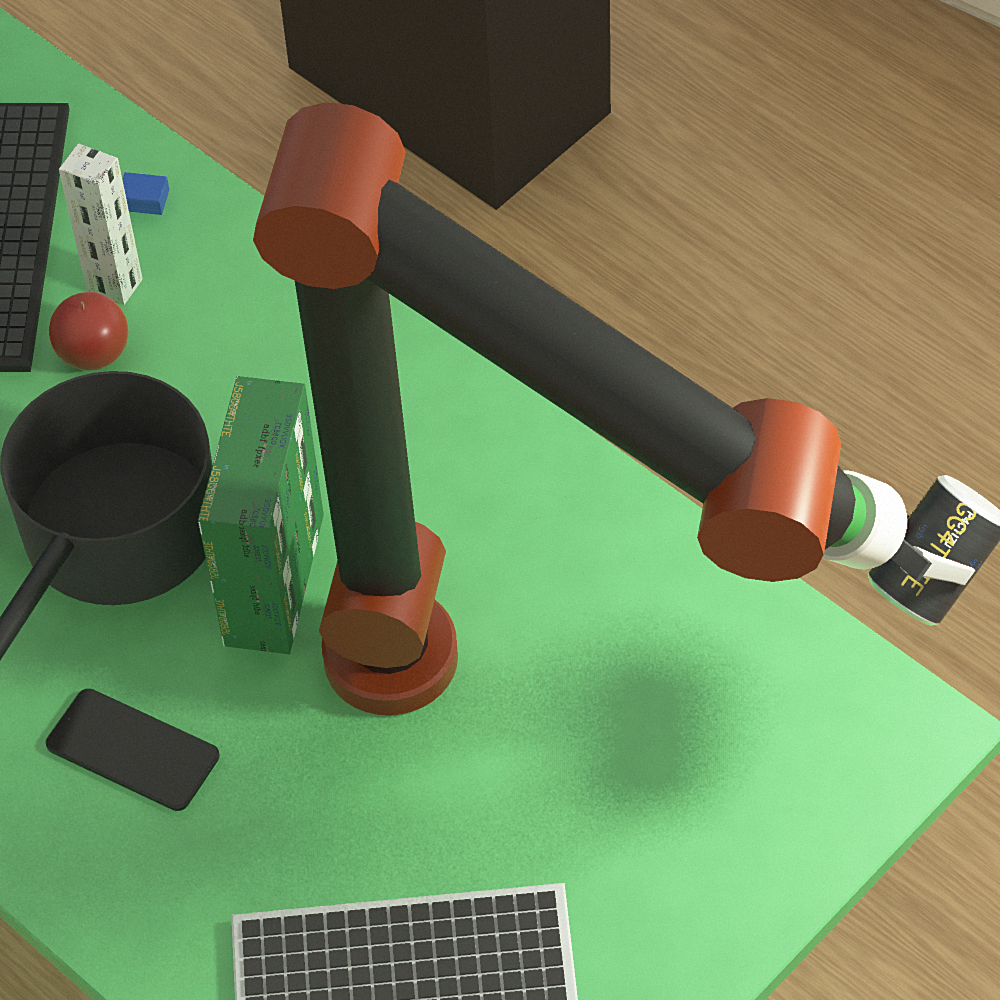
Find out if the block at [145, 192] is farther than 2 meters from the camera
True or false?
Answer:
true
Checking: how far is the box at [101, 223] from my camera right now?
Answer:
3.10 meters
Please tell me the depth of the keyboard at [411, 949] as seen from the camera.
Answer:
2.75 meters
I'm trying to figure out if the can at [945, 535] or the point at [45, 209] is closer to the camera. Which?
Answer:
the can at [945, 535]
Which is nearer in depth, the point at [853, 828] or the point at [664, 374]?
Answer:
the point at [664, 374]
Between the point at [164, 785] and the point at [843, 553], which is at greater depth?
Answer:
the point at [164, 785]
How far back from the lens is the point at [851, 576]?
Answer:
4.04 meters
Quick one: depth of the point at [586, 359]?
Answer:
2.36 meters
